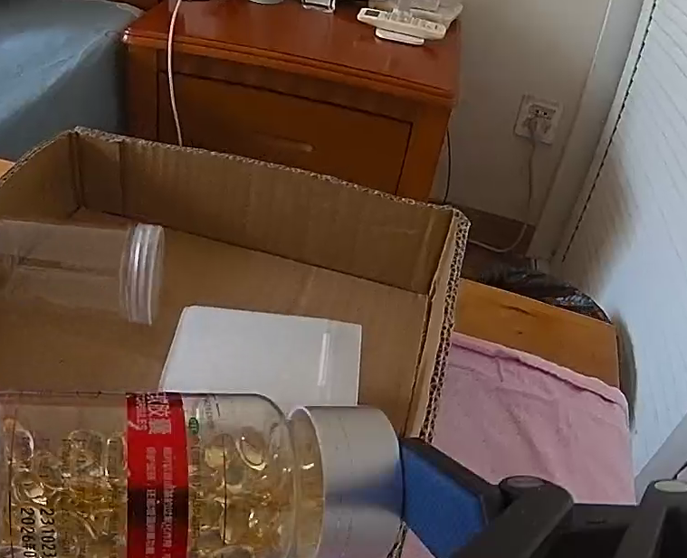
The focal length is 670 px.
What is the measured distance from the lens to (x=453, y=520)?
0.111 metres

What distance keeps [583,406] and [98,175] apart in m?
0.333

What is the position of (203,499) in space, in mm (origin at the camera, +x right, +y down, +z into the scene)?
(-23, 38, 109)

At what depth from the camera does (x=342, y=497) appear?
120mm

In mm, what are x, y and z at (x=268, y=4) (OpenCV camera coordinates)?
(-108, -443, 1026)

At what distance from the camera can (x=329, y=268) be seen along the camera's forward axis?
419 millimetres

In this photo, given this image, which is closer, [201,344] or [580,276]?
[201,344]

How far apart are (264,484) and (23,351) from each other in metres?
0.258

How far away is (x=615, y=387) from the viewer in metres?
0.401

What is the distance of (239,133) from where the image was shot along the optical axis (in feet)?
3.143

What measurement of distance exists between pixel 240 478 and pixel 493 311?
34.3cm

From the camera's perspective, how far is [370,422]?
130 millimetres

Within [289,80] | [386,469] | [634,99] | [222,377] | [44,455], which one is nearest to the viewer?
[44,455]

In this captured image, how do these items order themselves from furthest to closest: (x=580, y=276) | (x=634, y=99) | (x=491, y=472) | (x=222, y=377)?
(x=580, y=276) → (x=634, y=99) → (x=491, y=472) → (x=222, y=377)

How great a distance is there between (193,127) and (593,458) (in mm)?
776

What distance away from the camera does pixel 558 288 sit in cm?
98.5

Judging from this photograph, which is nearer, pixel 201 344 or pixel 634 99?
pixel 201 344

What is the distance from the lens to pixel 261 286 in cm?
39.8

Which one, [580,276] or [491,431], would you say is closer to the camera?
[491,431]

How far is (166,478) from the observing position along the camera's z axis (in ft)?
0.350

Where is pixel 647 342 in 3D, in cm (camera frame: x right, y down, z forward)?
(42.0, 8.3, 85.6)

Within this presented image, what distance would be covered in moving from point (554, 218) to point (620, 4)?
0.468 metres

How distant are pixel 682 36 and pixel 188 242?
85.5cm
